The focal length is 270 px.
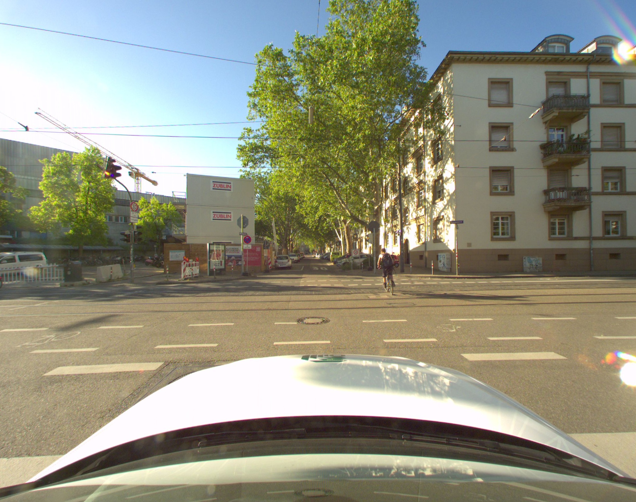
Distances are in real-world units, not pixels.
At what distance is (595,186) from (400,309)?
22.2m

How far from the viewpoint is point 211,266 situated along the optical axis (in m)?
19.6

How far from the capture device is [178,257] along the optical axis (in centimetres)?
2287

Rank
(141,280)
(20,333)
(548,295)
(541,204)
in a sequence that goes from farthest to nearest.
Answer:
1. (541,204)
2. (141,280)
3. (548,295)
4. (20,333)

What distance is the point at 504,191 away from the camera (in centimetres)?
1900

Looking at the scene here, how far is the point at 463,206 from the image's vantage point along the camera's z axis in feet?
61.9

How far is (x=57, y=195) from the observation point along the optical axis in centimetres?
3343

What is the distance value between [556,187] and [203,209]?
27488mm

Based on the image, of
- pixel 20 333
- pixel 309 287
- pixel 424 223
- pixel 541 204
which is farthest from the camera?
pixel 424 223

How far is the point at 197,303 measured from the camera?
8805mm

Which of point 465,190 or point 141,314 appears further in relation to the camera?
point 465,190

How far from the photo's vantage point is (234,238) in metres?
25.7

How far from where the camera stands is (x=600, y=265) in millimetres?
19084

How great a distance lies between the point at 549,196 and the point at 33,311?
27707 mm

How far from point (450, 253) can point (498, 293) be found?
401 inches

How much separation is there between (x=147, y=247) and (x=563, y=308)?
66.6 meters

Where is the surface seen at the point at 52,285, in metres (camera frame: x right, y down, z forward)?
(-16.37, 2.09, 16.61)

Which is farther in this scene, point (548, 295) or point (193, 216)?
point (193, 216)

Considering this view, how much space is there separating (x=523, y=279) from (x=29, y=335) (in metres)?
20.0

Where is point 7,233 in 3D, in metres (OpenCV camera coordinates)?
(-51.44, -2.87, 44.74)

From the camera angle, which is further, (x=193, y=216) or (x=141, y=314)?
(x=193, y=216)

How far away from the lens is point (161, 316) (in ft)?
22.6

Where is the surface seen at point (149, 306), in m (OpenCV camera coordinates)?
(-5.33, 1.72, 8.49)
